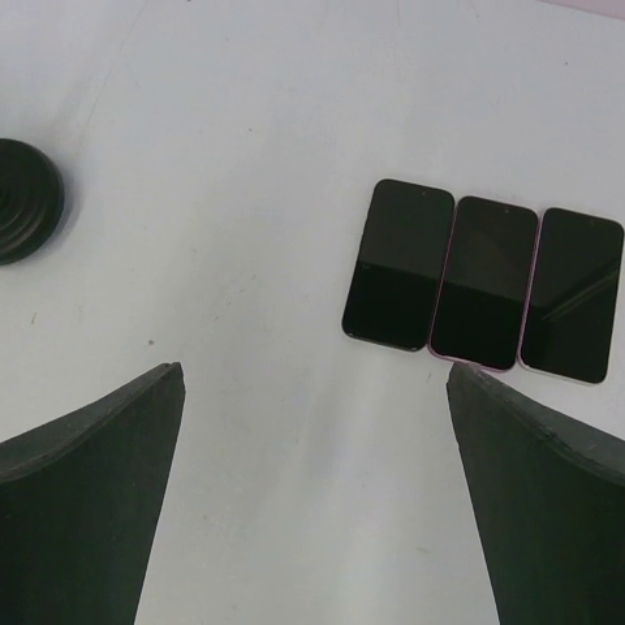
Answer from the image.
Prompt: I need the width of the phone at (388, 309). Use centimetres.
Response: 6.9 cm

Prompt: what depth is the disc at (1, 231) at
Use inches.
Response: 16.8 in

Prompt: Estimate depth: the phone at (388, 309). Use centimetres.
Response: 41.7 cm

